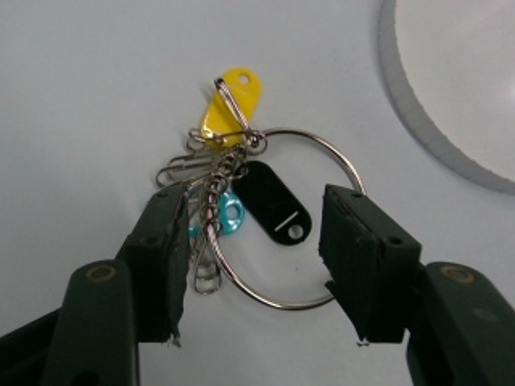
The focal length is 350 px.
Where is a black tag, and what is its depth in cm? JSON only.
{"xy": [280, 213], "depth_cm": 16.9}
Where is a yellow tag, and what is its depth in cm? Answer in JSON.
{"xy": [218, 124], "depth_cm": 17.5}
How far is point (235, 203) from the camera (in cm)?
17.2
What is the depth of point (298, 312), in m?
0.17
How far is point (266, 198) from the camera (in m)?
0.17
